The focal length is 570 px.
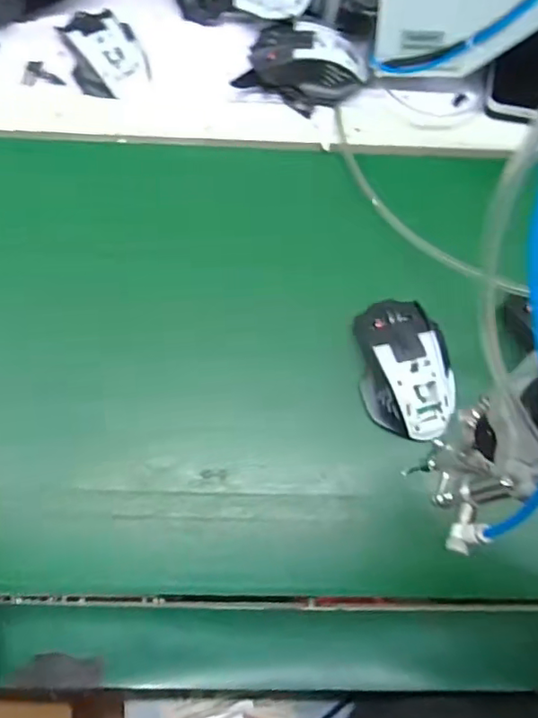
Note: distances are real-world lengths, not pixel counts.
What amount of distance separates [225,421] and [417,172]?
18.22 inches

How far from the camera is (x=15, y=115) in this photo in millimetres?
571

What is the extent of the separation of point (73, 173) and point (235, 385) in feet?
1.052

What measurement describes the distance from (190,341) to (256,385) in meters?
0.102

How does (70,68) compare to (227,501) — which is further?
(70,68)

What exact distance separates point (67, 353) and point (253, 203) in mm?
295

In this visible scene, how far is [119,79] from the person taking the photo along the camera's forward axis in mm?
569

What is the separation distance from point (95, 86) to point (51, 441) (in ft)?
1.333

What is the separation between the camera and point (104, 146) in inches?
26.80

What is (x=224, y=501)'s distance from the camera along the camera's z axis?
446 millimetres

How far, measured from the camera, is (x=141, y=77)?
57.8cm

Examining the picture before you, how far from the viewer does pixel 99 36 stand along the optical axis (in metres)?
0.563

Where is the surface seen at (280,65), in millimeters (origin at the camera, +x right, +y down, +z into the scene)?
(12, -284, 538)

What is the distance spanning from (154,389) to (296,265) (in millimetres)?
241

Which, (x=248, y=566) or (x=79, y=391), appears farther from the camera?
(x=79, y=391)

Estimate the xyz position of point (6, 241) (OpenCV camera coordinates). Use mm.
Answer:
(-302, -138, 680)

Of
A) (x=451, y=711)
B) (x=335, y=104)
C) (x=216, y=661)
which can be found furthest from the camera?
(x=335, y=104)

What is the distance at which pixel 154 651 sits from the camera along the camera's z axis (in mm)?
412

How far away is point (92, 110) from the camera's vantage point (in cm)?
56.7

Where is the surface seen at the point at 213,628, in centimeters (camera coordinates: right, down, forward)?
(-3.8, 18.9, 41.6)

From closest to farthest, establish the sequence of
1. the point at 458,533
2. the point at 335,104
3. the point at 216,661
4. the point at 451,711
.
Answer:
1. the point at 458,533
2. the point at 216,661
3. the point at 451,711
4. the point at 335,104

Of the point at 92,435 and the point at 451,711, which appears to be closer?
the point at 451,711

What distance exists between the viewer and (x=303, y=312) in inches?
27.55
